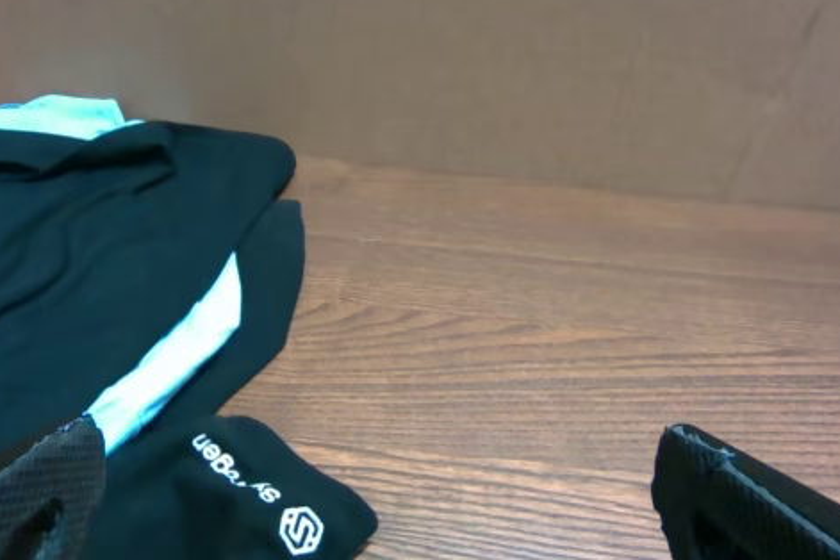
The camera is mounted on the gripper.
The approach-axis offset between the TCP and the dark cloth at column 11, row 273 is 10 inches.
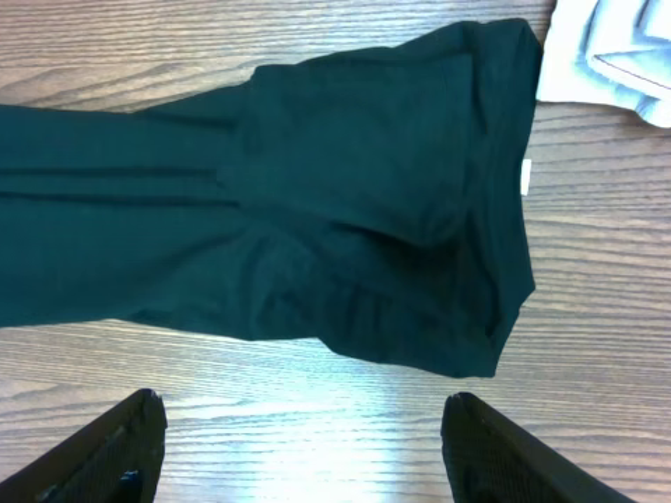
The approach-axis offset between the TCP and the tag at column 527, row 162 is 10 inches.
